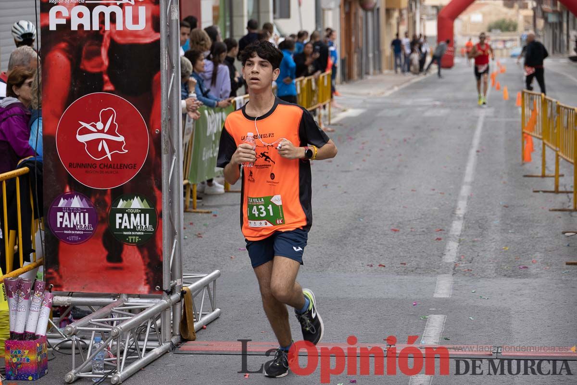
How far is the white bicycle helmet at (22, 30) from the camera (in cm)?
987.5
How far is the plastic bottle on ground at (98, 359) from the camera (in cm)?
586.3
